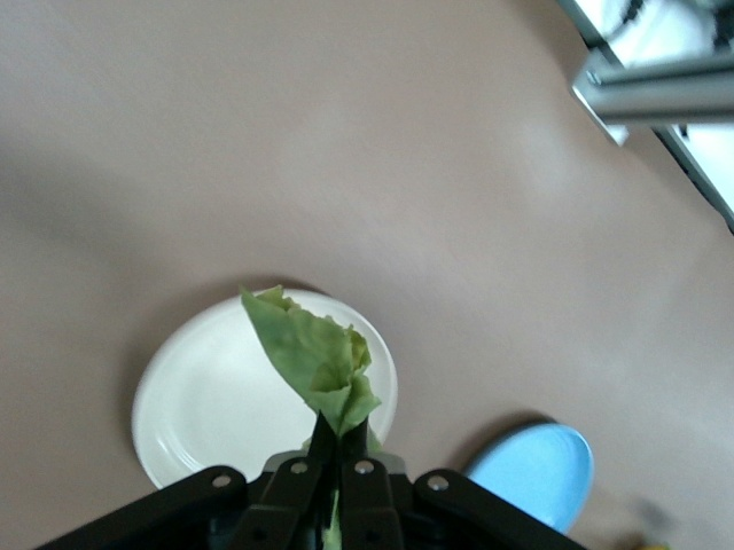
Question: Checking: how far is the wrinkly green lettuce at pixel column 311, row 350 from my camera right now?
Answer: 14.6 cm.

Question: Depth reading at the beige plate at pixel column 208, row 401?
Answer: 33.3 cm.

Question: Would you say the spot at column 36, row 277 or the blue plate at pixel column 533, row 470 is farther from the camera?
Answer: The blue plate at pixel column 533, row 470.

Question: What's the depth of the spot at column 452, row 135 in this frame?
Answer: 35.6 cm.

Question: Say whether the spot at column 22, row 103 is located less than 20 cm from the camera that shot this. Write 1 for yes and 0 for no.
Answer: 0

